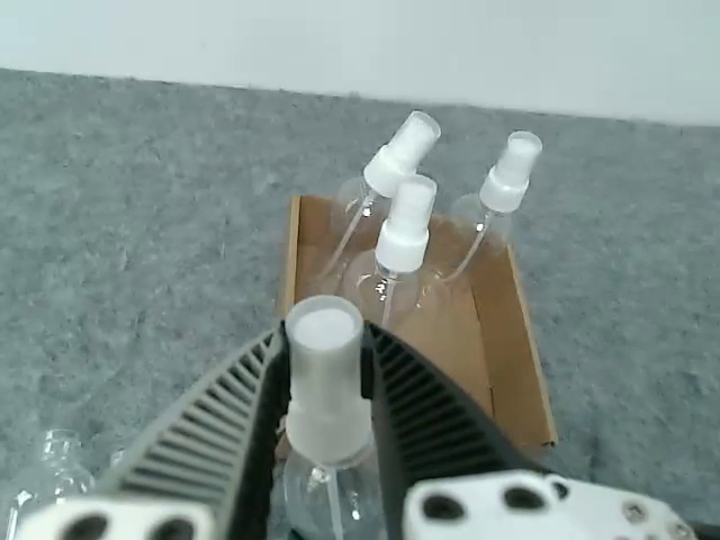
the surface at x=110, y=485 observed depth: 80 mm.
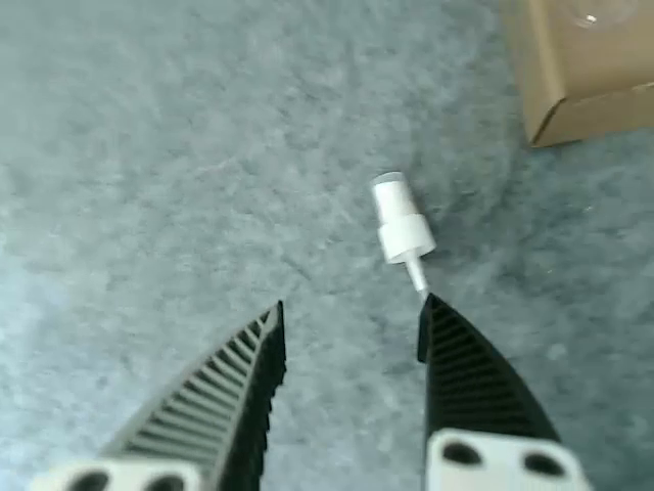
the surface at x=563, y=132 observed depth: 211 mm.
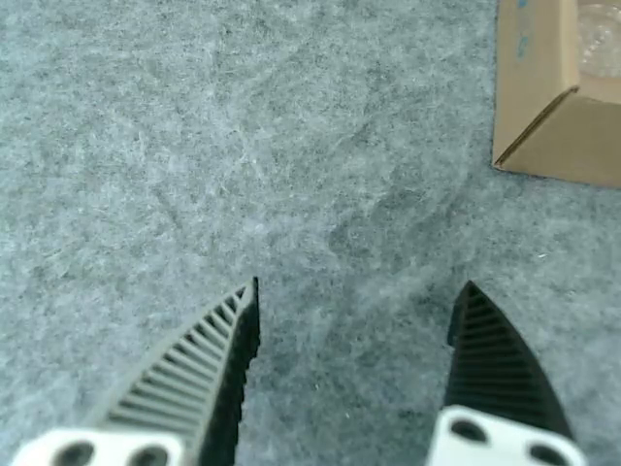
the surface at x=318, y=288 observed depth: 158 mm.
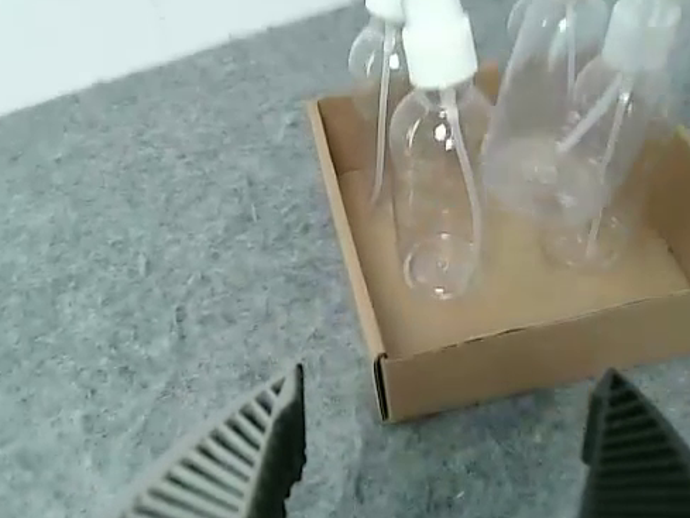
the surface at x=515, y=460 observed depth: 230 mm.
